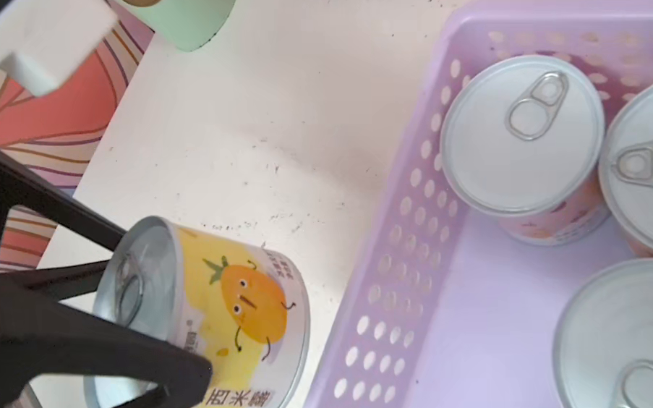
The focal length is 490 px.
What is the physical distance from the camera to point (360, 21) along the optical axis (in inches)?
16.16

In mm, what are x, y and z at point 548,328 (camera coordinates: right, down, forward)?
(118, 61, 254)

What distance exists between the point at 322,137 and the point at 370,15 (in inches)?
4.19

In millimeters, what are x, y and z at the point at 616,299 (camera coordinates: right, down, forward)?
(116, 35, 189)

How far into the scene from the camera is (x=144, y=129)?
1.829ft

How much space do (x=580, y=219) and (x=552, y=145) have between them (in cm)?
4.4

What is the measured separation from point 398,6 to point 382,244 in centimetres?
23.0

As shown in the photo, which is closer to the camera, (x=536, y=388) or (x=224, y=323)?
(x=224, y=323)

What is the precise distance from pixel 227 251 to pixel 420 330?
13.1 centimetres

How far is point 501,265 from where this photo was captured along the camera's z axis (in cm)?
27.9

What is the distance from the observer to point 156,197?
0.502 meters

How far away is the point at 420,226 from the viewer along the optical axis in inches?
10.24

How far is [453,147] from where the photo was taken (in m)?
0.251

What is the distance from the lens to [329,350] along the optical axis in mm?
231

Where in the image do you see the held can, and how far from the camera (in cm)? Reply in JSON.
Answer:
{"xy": [217, 326], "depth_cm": 18.8}

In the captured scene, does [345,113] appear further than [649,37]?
Yes

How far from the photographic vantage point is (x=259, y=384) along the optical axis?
20.3 centimetres

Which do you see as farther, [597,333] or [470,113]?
[470,113]
